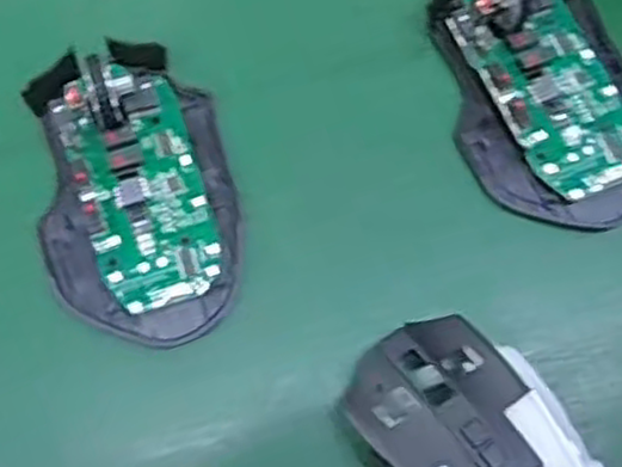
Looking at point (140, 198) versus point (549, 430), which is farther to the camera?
point (140, 198)

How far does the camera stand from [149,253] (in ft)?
1.034

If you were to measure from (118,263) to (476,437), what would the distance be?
139mm

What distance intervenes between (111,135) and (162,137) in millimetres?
20

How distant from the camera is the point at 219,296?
31.7cm

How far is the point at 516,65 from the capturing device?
13.60 inches

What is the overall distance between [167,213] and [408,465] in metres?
0.125

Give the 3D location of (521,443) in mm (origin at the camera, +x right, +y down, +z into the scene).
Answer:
(67, 67, 283)

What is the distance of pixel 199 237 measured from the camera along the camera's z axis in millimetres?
319

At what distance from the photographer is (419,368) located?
0.974ft

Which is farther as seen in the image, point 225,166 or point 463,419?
point 225,166

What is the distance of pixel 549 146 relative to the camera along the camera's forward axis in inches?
13.40

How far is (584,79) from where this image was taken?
0.348 m

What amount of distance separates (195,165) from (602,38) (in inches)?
6.80

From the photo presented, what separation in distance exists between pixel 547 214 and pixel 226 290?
12.7 centimetres

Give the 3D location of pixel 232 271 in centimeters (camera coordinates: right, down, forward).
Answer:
(-2.9, 1.4, 31.9)

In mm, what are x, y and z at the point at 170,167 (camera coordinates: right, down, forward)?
(-54, -25, 325)

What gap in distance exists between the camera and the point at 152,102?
328mm

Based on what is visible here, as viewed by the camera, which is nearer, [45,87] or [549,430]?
[549,430]

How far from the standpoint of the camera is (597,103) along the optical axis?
0.345 m
